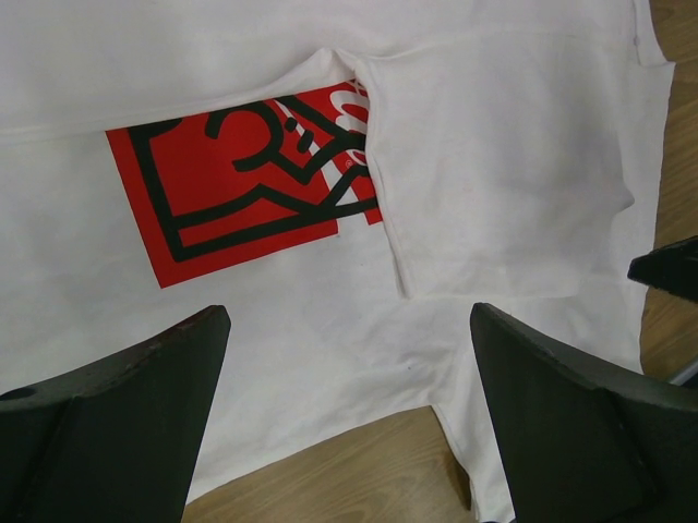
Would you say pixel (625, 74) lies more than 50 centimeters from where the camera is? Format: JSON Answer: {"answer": false}
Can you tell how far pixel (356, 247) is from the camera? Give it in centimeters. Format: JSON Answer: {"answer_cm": 25.4}
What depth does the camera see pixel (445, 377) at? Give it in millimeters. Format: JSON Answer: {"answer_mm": 282}
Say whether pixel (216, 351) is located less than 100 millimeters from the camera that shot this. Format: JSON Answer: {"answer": false}
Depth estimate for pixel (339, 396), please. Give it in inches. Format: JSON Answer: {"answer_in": 10.1}
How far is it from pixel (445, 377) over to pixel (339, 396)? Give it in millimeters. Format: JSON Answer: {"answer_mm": 75}
